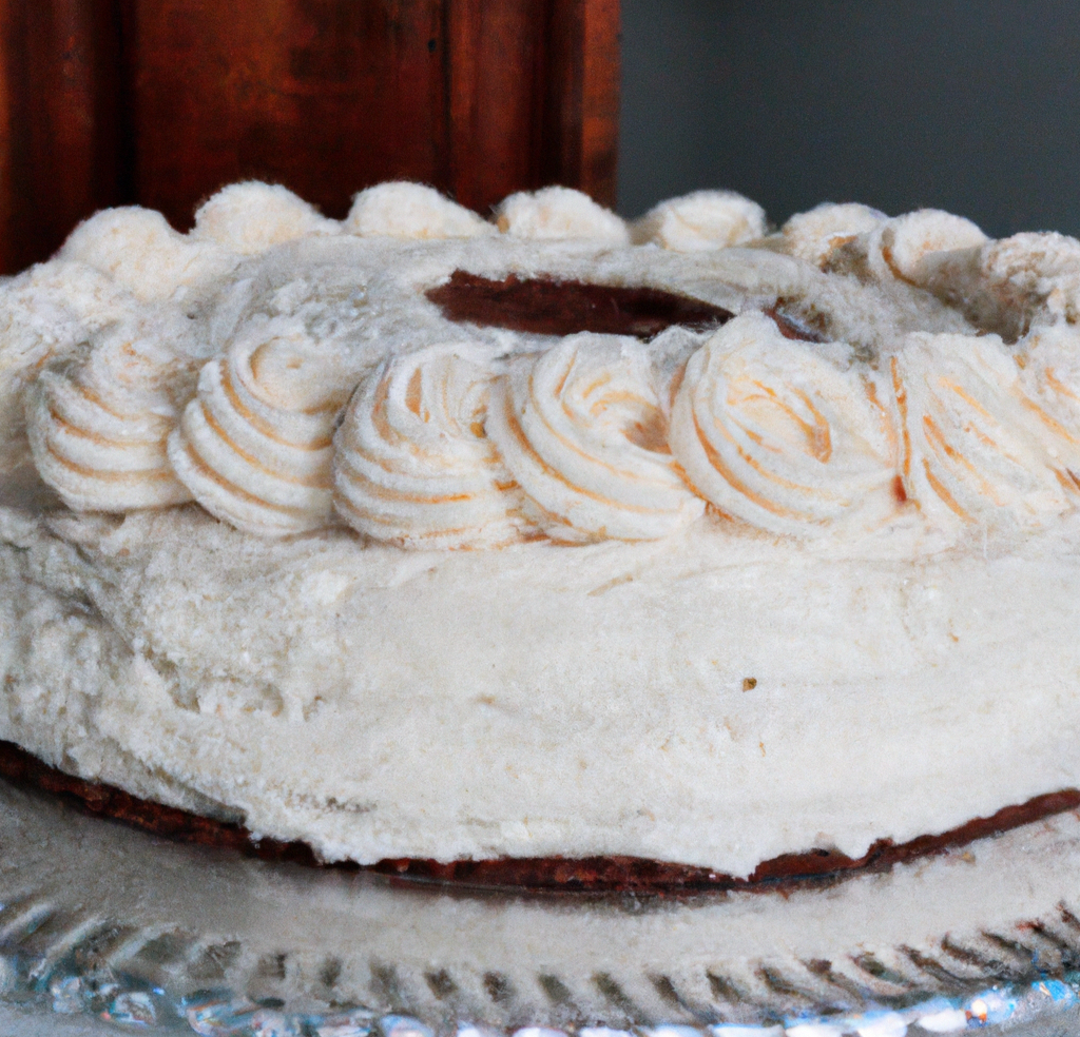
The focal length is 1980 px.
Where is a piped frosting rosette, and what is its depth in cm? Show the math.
Position in the image: (783, 430)
Edge pixels: (683, 375), (893, 499)
Size in pixels = √((893 − 683)² + (499 − 375)²) = 244 px
Actual size ≈ 4.1 cm
Distance from the camera = focal length × actual size / size in pixels = 1980 × 4.1 / 244 = 33.3 cm
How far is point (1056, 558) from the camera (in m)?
0.344
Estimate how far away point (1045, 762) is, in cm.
34.6
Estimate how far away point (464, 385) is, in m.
0.342
